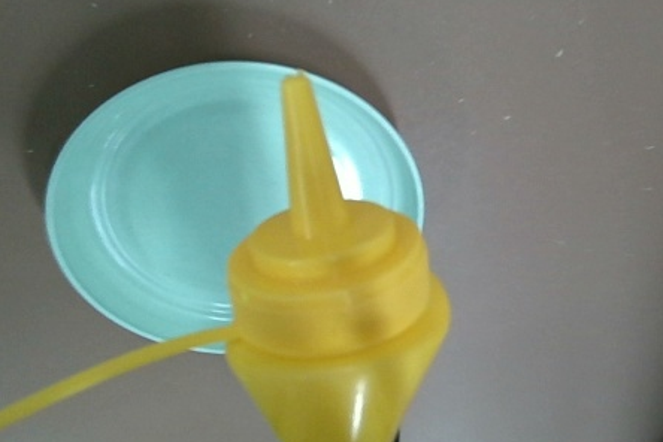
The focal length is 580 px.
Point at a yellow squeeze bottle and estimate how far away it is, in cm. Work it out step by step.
Location: (339, 302)
Opposite edges: (232, 302), (431, 362)
Apparent span = √((431 − 232)² + (362 − 302)²) = 208 px
Physical span ≈ 4.0 cm
Distance from the camera = focal length × physical span ÷ apparent span = 580 × 4.0 ÷ 208 = 11.2 cm
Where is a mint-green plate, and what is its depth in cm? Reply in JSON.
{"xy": [170, 172], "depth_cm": 31.1}
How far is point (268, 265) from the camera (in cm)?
10.0
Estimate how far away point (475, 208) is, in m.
0.387
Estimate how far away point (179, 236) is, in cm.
33.8
